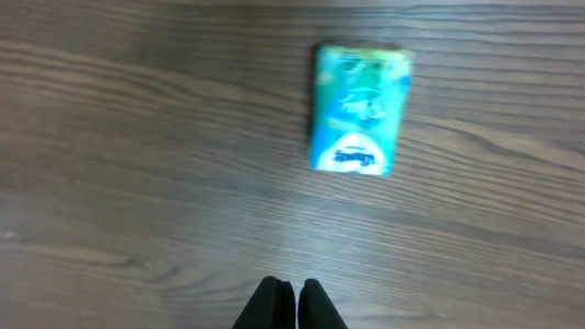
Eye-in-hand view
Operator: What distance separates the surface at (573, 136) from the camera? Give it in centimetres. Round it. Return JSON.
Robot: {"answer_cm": 23}
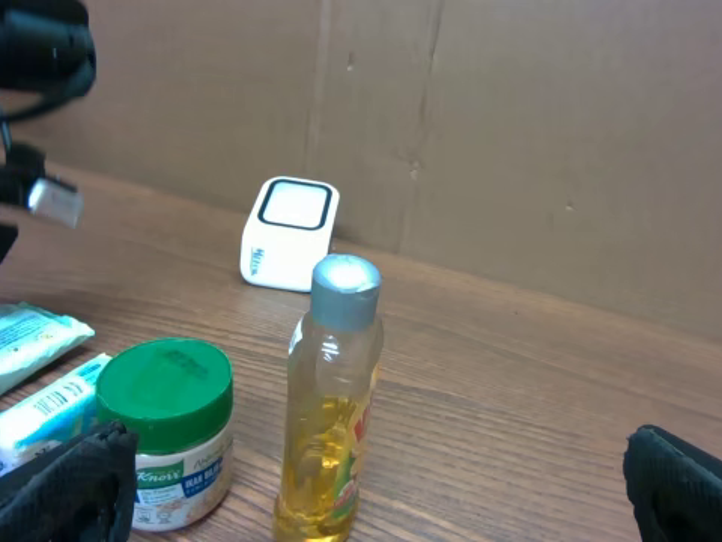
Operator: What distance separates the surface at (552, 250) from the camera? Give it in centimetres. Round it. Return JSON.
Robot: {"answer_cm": 59}
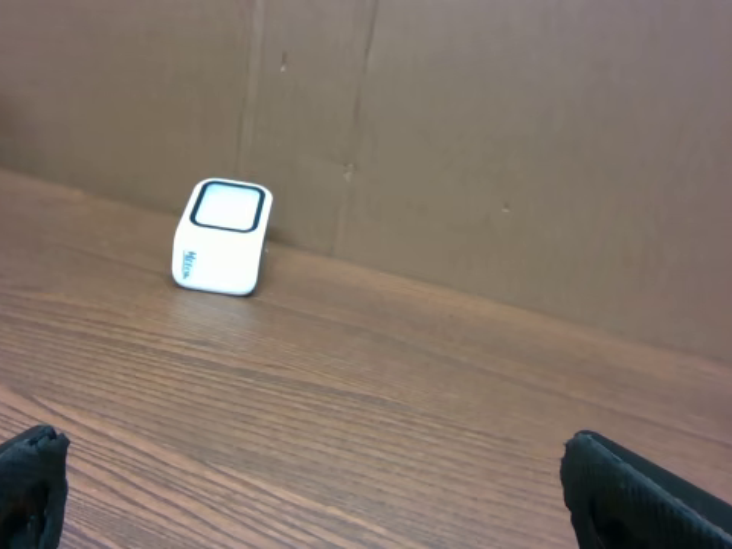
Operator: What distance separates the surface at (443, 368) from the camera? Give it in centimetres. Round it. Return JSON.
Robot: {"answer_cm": 47}
